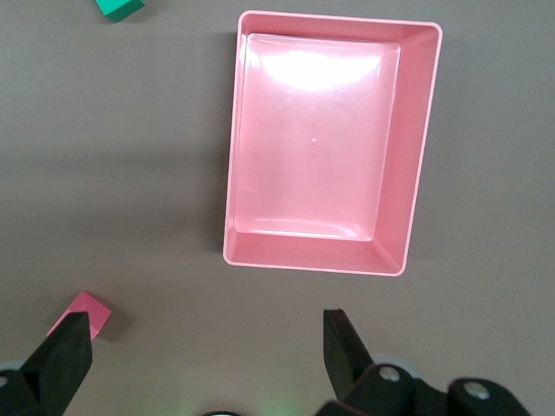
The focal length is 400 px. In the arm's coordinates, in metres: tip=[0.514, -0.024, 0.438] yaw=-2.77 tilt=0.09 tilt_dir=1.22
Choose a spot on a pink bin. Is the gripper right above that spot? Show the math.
Pink bin: pixel (418, 149)
Going straight down, the gripper lands at: (240, 158)
Error right in the picture ≈ 0.231 m
Error up in the picture ≈ 0.022 m
Picture right, in the arm's axes = (cos(yaw), sin(yaw)) = (cos(-2.77), sin(-2.77)) = (-0.932, -0.363)
Picture up, in the arm's axes = (-sin(yaw), cos(yaw)) = (0.363, -0.932)
Move = error right × picture right + error up × picture up = 0.231 × (-0.932, -0.363) + 0.022 × (0.363, -0.932) = (-0.207, -0.104) m
New position = tip + move = (0.514, -0.024) + (-0.207, -0.104) = (0.307, -0.128) m
Distance to move = √((-0.207)² + (-0.104)²) = 0.232 m
Lined up (within 0.02 m)? 0.232 ≥ 0.02, so no
